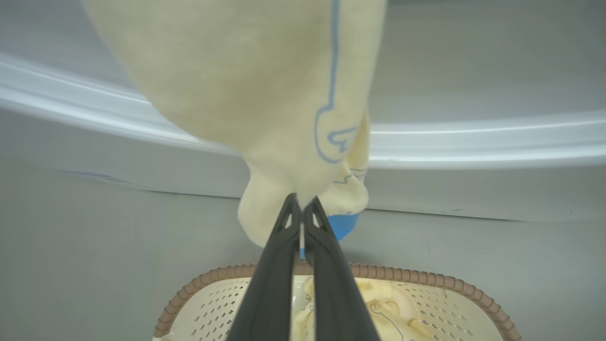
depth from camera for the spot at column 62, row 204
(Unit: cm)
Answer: 37 centimeters from the camera.
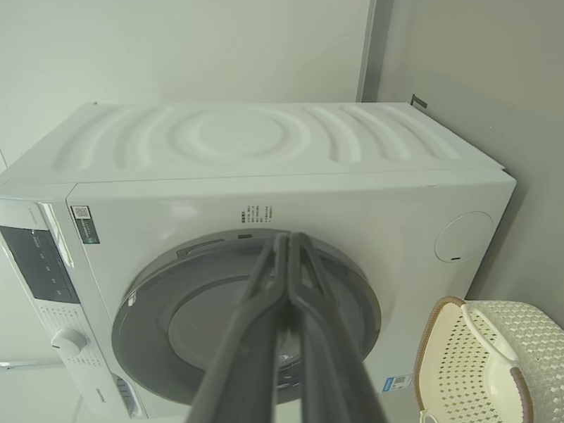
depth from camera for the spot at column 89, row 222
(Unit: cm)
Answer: 46 centimeters from the camera.
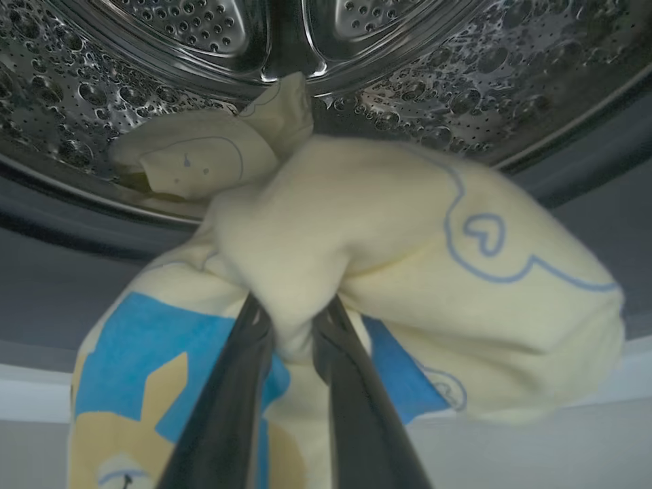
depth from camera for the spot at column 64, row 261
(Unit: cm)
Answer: 13 centimeters from the camera.
